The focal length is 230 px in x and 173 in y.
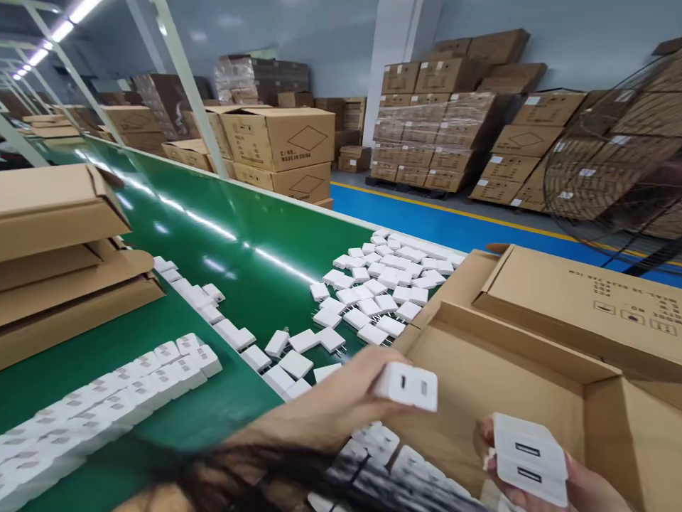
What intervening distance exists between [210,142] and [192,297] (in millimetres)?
1069

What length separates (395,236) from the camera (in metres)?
0.721

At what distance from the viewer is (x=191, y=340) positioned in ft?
1.039

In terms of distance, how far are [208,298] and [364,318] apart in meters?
0.342

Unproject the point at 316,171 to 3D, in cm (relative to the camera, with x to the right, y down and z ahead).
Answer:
(-13.3, -58.5, 119.1)

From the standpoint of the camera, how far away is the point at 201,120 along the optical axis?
39.23 inches

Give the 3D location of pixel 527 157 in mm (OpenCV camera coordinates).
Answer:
(1515, -1057, 1942)

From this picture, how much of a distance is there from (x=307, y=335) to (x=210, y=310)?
22.4 centimetres

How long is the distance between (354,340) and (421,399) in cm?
25.5

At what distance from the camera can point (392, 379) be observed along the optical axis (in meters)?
0.196

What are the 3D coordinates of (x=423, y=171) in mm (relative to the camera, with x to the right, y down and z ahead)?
(856, -1179, 2443)

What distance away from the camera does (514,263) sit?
53.8 centimetres

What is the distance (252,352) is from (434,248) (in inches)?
22.23

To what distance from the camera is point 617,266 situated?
742mm

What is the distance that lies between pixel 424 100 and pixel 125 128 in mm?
2863

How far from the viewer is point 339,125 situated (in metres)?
3.800

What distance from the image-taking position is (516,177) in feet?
6.836

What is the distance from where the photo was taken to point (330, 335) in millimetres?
416
